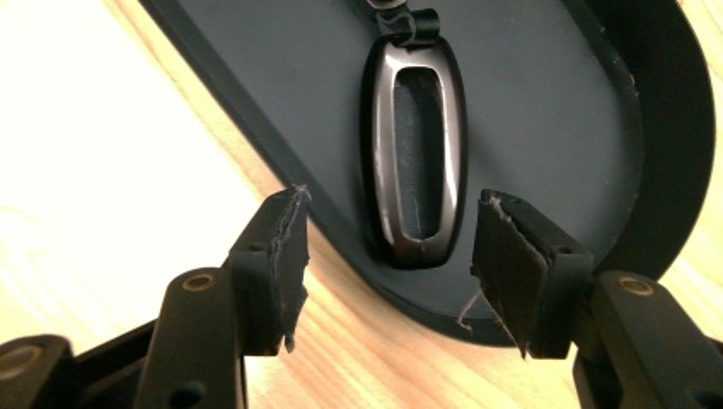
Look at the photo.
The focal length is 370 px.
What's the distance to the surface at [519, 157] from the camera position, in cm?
About 16.2 centimetres from the camera.
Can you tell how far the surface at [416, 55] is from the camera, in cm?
Its depth is about 13.5 centimetres.
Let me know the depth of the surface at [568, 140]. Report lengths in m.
About 0.165 metres.
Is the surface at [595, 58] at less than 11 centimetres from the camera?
Nope.
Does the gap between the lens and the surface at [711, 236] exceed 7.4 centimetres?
Yep.
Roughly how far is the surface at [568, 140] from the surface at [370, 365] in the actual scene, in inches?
My estimate is 5.2 inches.
